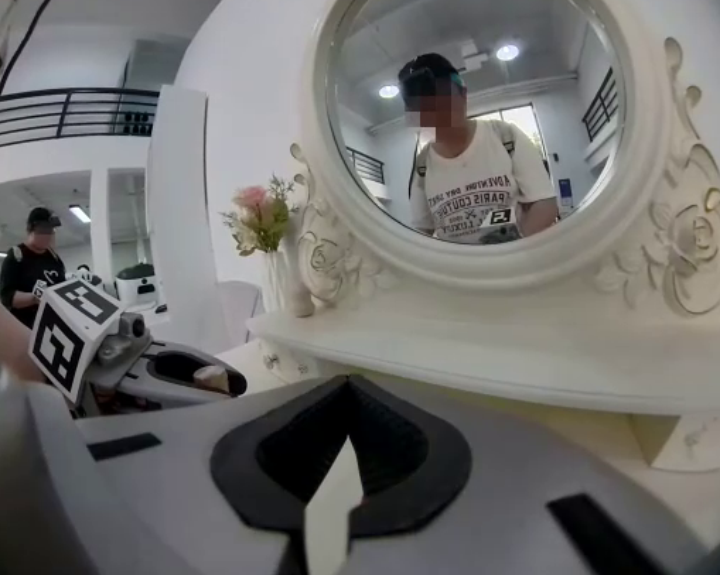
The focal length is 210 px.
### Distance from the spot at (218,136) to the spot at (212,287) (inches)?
Approx. 27.3 inches.

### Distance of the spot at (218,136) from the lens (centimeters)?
Approx. 66.0 centimeters.

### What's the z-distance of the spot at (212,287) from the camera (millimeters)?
Approx. 904 millimeters.

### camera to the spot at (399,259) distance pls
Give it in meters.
Approx. 0.284 meters.

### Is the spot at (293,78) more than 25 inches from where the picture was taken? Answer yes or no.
No.

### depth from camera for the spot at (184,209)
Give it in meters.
Approx. 0.766 meters.

